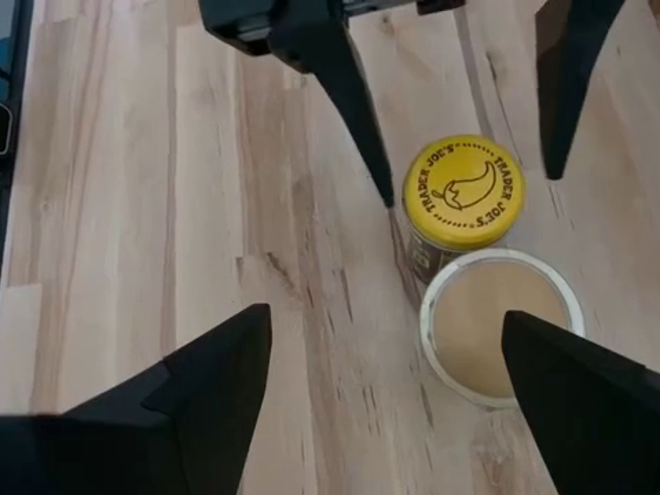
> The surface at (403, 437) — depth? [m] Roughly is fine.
0.26 meters
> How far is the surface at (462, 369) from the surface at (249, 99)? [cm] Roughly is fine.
27 centimeters
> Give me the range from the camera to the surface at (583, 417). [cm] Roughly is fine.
7 centimeters
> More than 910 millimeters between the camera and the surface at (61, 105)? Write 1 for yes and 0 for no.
0
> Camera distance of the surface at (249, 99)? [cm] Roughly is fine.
34 centimeters
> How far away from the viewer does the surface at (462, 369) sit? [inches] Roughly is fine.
6 inches
